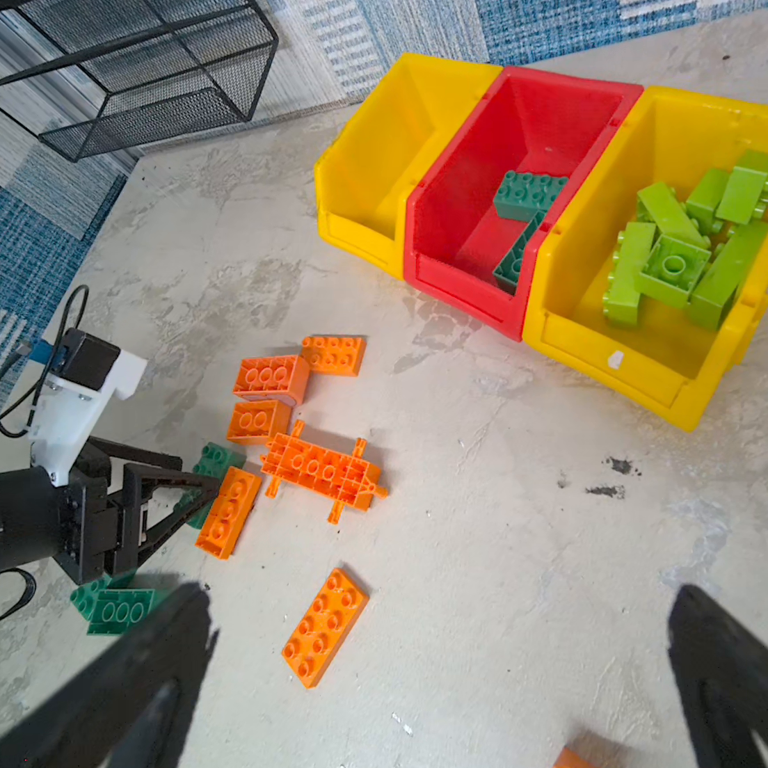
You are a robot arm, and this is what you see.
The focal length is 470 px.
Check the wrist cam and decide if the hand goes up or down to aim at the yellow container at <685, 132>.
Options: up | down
up

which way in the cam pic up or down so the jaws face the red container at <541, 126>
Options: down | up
up

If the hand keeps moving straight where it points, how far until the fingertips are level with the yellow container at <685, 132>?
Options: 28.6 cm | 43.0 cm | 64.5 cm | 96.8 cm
28.6 cm

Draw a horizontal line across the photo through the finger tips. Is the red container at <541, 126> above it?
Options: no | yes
yes

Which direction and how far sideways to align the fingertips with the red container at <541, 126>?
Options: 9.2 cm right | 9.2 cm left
9.2 cm right

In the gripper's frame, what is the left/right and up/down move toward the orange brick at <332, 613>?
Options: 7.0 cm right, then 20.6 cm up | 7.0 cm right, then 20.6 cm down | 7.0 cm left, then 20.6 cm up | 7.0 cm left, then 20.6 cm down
7.0 cm left, then 20.6 cm down

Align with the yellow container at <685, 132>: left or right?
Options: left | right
right

